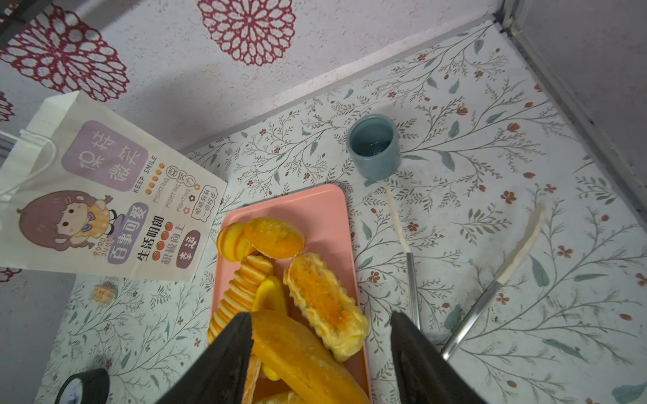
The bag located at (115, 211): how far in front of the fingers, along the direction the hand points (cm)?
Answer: 23.5
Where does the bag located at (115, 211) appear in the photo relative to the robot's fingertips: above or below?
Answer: Above.
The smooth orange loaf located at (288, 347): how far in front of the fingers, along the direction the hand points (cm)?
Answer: 9.8
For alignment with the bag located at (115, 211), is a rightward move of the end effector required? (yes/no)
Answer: No.
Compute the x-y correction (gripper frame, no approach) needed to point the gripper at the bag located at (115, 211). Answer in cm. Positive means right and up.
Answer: -30.5, -8.3
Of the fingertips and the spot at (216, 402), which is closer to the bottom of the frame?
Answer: The spot at (216, 402).
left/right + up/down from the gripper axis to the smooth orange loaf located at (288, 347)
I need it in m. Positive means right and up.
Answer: -0.036, -0.175
